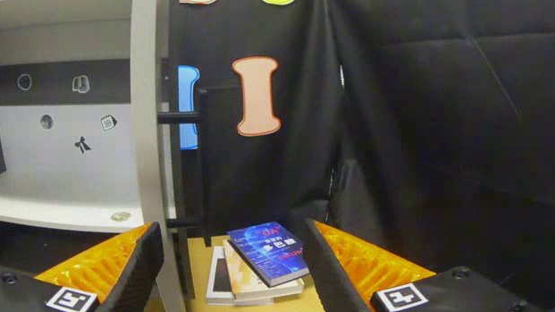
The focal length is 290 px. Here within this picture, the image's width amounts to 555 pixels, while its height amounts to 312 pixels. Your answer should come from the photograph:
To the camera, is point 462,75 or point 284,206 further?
point 284,206

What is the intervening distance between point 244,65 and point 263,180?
1.626ft

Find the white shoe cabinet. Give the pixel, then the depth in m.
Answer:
[51, 5], 0.295 m

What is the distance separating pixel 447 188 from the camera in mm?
678

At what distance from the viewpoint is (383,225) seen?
0.923 metres

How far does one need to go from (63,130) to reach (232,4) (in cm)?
75.1

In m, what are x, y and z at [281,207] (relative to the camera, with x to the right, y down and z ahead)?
(0.020, 0.247, 1.185)

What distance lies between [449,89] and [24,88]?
1012mm

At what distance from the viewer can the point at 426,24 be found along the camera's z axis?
608 millimetres

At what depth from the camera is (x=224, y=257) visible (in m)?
0.796

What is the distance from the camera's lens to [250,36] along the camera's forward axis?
936 mm

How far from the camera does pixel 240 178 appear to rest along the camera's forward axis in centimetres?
107.0

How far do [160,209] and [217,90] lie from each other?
2.769 ft

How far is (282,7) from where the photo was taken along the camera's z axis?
949 mm

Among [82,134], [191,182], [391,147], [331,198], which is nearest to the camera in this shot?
[82,134]

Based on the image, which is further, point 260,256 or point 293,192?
point 293,192

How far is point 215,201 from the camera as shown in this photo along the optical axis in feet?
3.461

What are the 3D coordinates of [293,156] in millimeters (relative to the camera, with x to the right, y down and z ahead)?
(64, 1, 1123)
